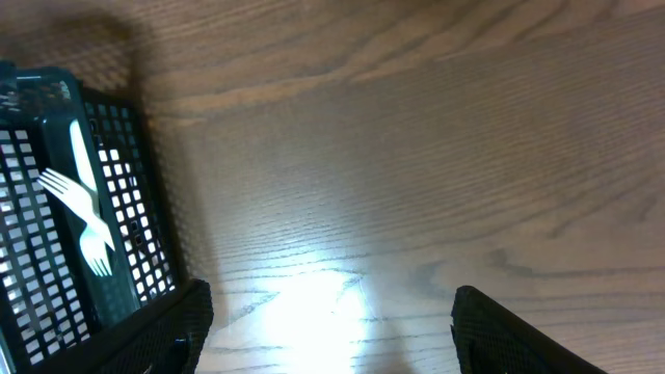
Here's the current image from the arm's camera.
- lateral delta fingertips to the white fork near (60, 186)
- 258mm to the left
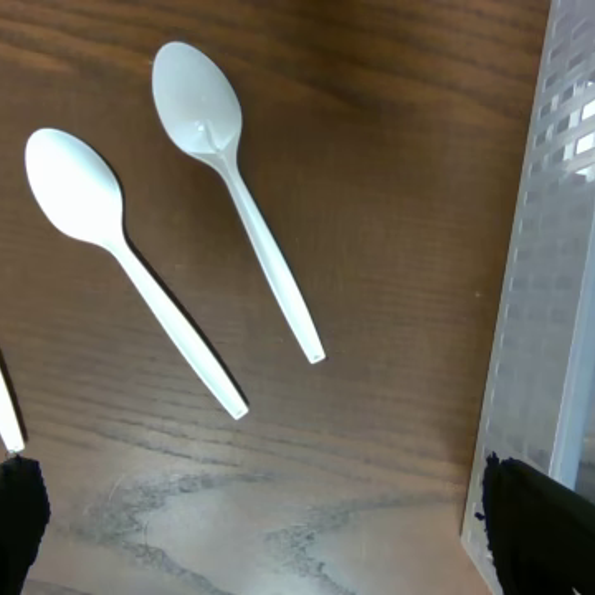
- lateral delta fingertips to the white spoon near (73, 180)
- 88mm to the left
